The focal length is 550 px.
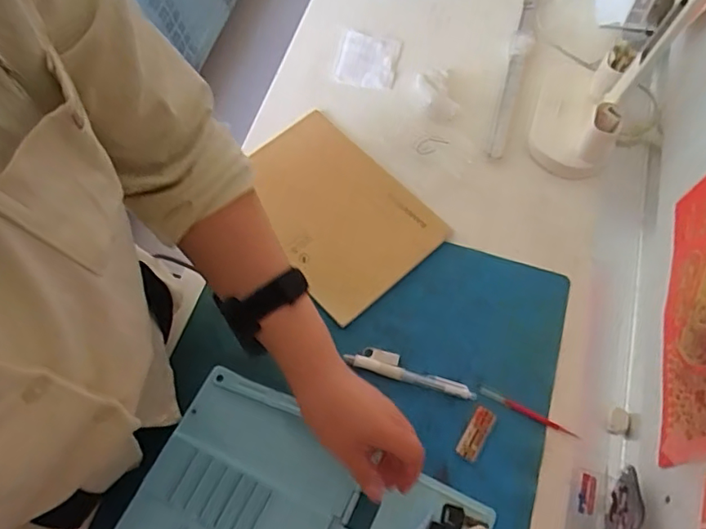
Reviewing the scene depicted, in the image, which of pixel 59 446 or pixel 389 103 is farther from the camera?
pixel 389 103

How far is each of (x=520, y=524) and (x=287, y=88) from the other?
0.580 meters

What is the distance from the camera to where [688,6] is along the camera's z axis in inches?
20.91

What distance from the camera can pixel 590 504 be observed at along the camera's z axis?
20.58 inches

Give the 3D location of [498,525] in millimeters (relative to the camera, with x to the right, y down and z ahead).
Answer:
(136, 243, 510)

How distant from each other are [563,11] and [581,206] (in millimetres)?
300

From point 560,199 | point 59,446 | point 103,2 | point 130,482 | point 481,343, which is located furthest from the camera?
point 560,199

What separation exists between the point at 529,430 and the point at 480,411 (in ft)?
0.165

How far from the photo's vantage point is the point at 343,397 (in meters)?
0.435

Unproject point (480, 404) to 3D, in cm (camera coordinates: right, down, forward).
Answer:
(12.9, 14.2, 55.6)

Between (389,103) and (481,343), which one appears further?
(389,103)

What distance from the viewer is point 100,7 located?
10.81 inches

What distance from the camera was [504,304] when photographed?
23.89 inches

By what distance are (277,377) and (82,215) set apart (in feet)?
1.125

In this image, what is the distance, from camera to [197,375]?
0.572 metres

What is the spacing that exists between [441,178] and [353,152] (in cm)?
11.4

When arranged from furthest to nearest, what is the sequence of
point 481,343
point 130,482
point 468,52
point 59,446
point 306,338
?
point 468,52 → point 481,343 → point 130,482 → point 306,338 → point 59,446

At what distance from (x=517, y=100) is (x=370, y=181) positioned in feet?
0.768

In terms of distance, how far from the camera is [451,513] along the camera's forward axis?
512 mm

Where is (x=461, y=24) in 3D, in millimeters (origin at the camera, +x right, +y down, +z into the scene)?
(153, -340, 778)

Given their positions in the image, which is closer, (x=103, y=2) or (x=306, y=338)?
(x=103, y=2)

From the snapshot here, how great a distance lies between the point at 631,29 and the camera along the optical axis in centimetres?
74.8

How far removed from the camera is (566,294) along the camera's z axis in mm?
615
